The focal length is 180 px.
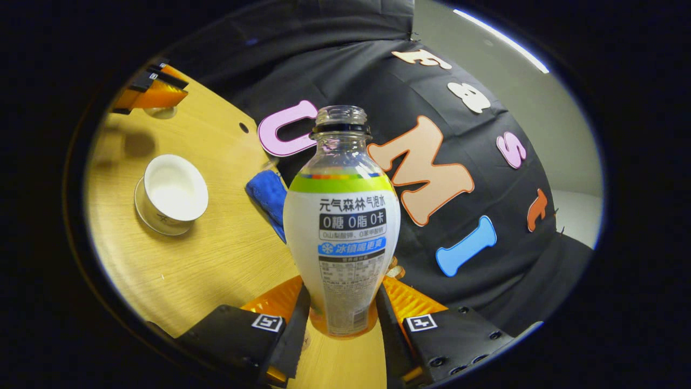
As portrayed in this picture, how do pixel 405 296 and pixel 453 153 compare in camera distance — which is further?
pixel 453 153

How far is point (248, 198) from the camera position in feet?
1.266

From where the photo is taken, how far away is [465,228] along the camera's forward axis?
1.828 feet

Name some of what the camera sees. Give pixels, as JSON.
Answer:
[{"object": "uncapped water bottle", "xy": [342, 227]}]

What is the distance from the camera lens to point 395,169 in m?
0.639

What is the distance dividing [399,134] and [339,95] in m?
0.395

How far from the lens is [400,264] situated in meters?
0.582

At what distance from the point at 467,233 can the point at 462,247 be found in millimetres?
68

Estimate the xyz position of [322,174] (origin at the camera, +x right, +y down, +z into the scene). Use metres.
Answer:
(-0.010, -0.011, 0.070)

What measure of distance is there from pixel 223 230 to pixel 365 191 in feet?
0.959

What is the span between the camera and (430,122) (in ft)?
2.121

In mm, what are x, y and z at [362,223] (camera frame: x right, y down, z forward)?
(6, 11, 64)

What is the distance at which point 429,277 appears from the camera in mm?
545

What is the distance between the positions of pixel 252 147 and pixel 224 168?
291mm

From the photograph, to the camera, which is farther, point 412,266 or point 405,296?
point 412,266

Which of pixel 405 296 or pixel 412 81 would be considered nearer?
pixel 405 296

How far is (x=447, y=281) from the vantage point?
522 mm

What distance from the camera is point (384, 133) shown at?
2.167 feet
